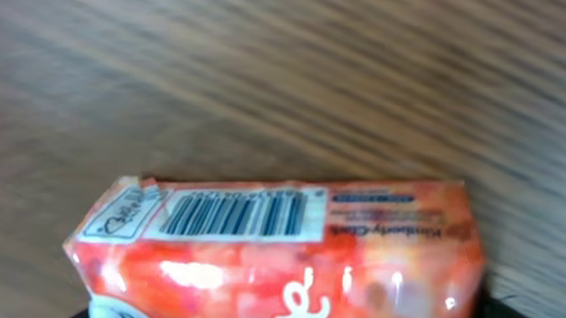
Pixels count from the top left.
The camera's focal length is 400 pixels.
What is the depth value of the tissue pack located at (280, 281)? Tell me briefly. 6.4 cm from the camera.
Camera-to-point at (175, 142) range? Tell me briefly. Approximately 9.4 cm.
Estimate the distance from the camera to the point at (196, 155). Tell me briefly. About 9.4 cm.
